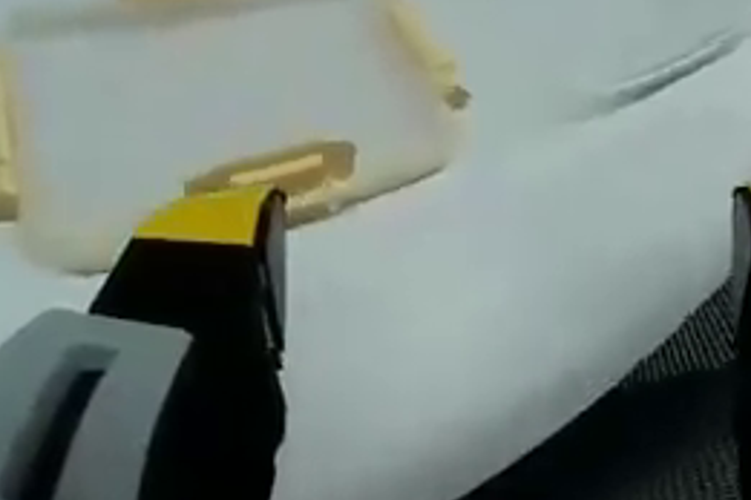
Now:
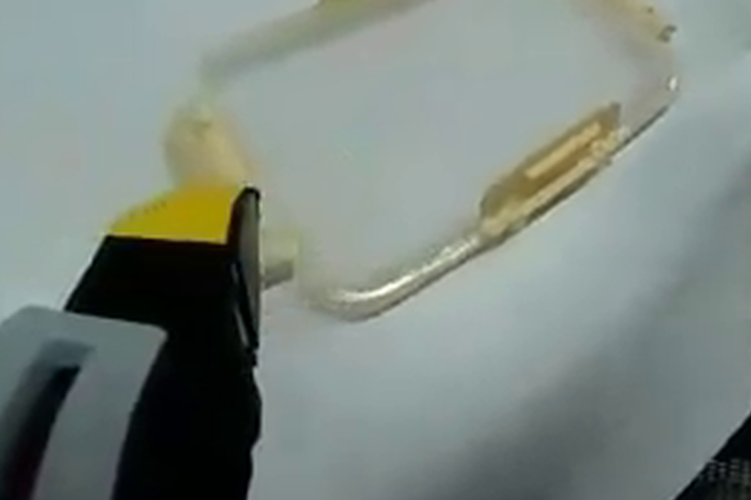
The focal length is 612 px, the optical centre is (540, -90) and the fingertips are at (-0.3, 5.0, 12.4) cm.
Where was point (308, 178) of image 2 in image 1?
[65, 137]
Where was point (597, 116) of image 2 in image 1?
[321, 148]
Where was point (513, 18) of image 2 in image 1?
[313, 52]
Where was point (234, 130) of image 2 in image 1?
[12, 74]
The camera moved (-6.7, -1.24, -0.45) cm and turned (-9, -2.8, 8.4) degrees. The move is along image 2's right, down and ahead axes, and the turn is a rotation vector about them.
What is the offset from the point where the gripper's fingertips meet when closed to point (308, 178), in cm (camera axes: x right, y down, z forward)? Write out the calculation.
Same point in image 1: (65, 137)
Lens distortion: too large to triangulate
Depth by eye ~ 17.5 cm
Right of the camera ~ -7.5 cm
Down from the camera ~ 8.7 cm
From the fingertips = (right, down, depth) - fingertips = (-7.5, 8.7, 17.5) - (-0.3, 5.0, 12.4) = (-7.2, 3.7, 5.1) cm
Between the fingers? no
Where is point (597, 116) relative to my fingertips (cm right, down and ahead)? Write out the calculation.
Same point in image 1: (321, 148)
Lens distortion: too large to triangulate
Depth by eye ~ 19.1 cm
Right of the camera ~ 1.8 cm
Down from the camera ~ 6.7 cm
From the fingertips = (right, down, depth) - fingertips = (1.8, 6.7, 19.1) - (-0.3, 5.0, 12.4) = (2.1, 1.7, 6.7) cm
Between the fingers? no
